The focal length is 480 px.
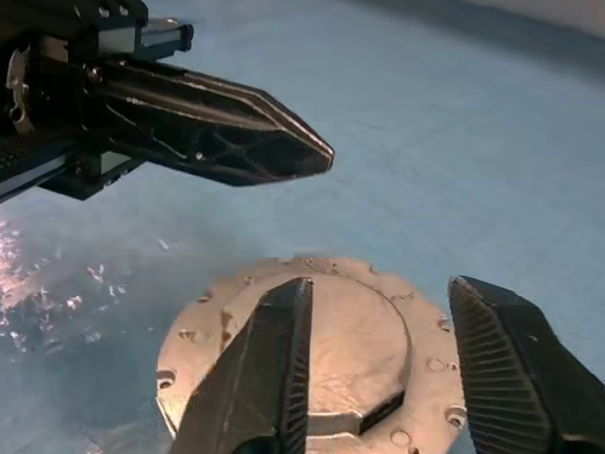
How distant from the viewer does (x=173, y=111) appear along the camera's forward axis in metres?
0.137

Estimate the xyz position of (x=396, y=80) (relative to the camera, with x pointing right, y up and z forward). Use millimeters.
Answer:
(82, 126, 411)

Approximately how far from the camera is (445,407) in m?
0.129

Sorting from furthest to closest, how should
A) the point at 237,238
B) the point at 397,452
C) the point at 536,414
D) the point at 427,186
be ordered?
the point at 427,186 → the point at 237,238 → the point at 397,452 → the point at 536,414

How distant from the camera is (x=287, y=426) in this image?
2.36 inches

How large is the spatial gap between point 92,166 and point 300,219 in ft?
0.424

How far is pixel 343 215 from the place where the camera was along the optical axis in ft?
0.873

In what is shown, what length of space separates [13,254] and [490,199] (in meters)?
0.259

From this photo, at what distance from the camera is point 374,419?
0.126m

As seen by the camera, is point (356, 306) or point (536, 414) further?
point (356, 306)

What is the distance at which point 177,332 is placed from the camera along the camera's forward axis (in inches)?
5.74

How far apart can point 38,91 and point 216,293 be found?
8.1 centimetres

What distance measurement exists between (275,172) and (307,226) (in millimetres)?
115

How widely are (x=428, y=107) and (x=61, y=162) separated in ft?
0.970

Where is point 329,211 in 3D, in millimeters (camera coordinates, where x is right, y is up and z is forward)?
(16, 8, 269)

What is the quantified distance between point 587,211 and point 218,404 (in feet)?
0.887

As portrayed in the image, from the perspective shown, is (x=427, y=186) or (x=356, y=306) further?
(x=427, y=186)

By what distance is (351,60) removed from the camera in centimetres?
45.0

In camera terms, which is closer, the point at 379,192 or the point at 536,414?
the point at 536,414

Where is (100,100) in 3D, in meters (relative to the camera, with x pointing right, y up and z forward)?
(-0.058, 0.037, 0.141)

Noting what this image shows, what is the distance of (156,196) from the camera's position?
284 mm

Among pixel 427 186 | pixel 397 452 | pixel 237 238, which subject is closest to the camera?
pixel 397 452

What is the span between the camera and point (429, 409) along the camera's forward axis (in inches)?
5.08
